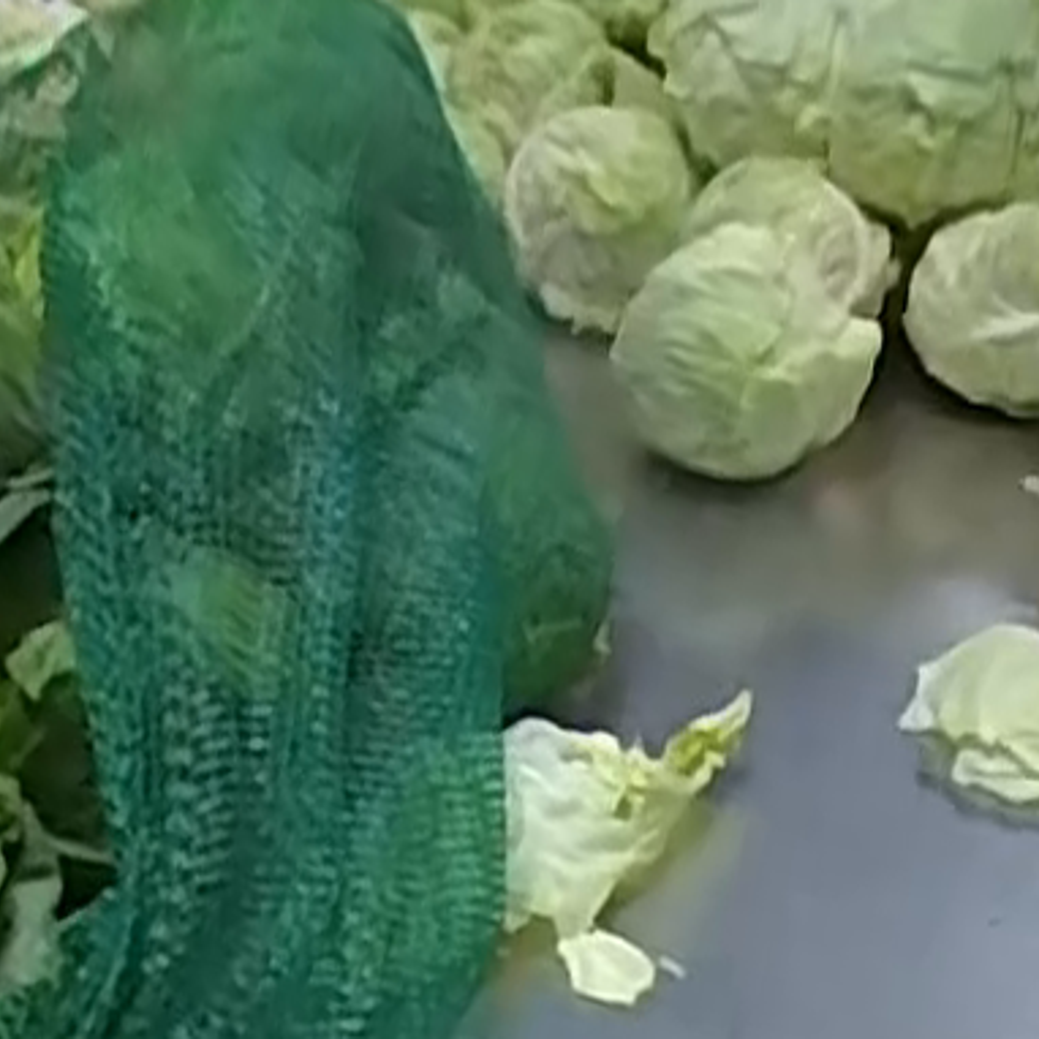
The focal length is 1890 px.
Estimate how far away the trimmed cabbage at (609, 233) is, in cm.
114.1
